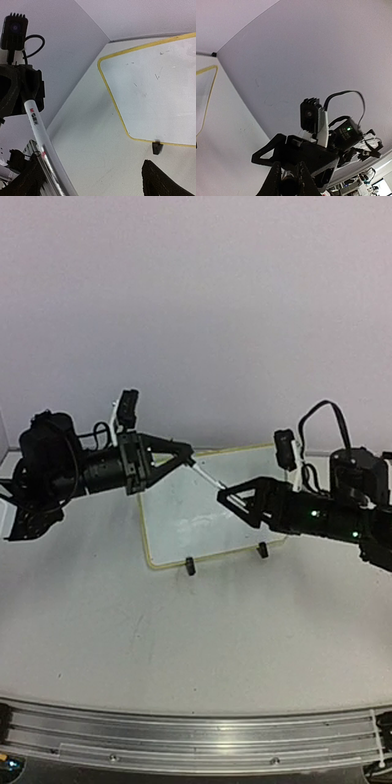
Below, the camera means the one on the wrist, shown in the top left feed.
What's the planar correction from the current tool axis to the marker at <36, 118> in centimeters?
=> To point right at the marker at <36, 118>, I need to shift 4.4 centimetres to the left and 3.0 centimetres up.
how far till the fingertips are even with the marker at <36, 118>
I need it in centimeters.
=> Ignoring sideways offset, the marker at <36, 118> is ahead of the fingertips along the gripper's pointing direction by 2.1 centimetres.
